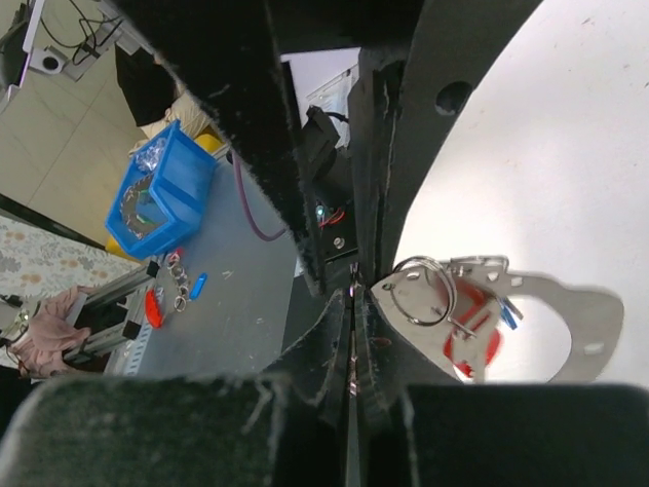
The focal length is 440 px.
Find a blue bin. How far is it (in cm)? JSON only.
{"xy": [183, 173], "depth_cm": 84.6}
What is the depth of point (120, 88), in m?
2.75
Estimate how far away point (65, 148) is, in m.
2.49
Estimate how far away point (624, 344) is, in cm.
30.1
